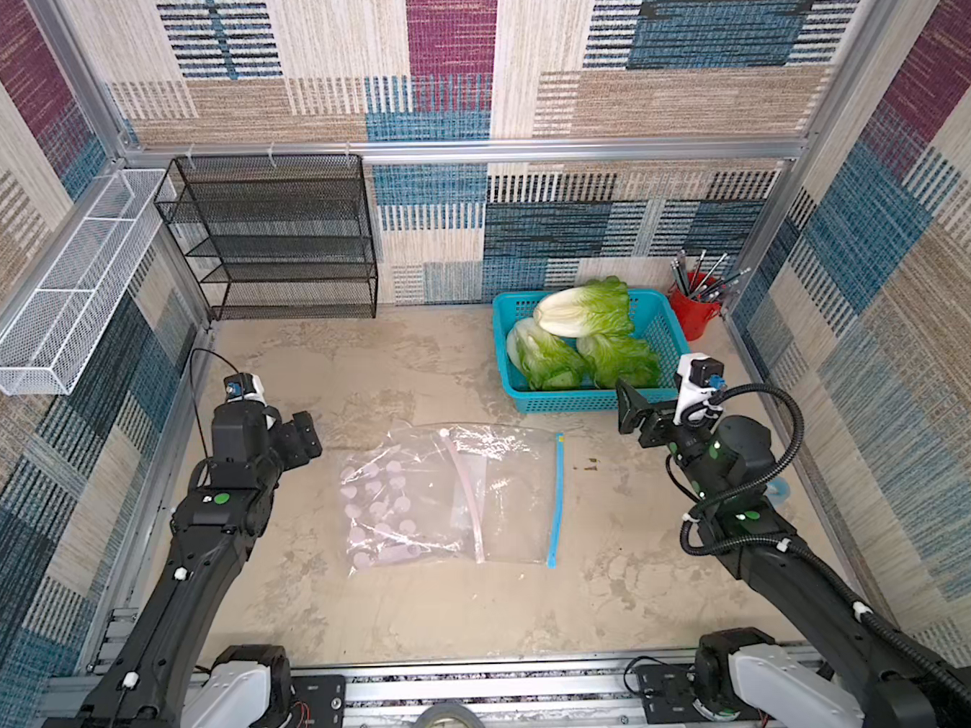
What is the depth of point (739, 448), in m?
0.604
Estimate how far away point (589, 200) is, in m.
1.071
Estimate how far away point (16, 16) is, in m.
0.737
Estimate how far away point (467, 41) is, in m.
0.830
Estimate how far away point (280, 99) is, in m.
0.895
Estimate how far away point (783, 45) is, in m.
0.847
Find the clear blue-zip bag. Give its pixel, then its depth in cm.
(511, 481), 96.3 cm
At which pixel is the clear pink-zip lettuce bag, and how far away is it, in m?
(418, 493), 0.930 m
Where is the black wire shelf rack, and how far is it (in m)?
(272, 235), 1.113 m
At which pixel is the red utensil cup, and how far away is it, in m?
(691, 306), 1.088 m
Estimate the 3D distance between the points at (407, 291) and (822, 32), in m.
0.850
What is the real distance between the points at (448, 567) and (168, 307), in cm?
77.4
